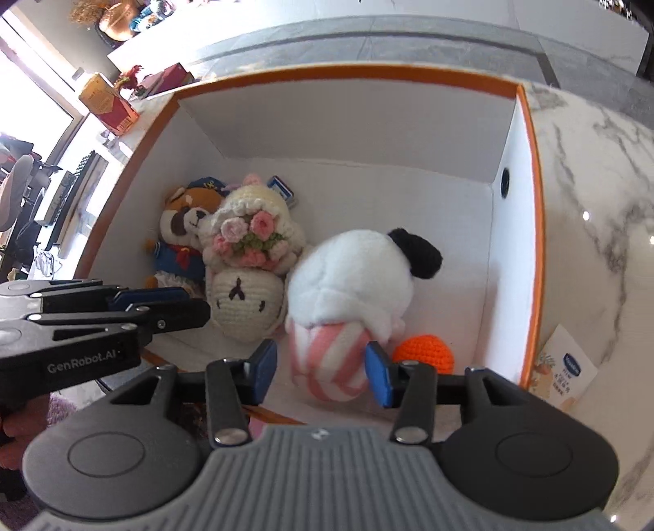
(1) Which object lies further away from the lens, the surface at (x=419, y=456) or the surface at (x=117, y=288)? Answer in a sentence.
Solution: Between the surface at (x=117, y=288) and the surface at (x=419, y=456), the one that lies farther from the camera is the surface at (x=117, y=288).
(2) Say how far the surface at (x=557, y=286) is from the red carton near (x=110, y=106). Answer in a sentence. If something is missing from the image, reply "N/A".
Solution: A string stretched from the surface at (x=557, y=286) to the red carton near (x=110, y=106) would measure 0.713m.
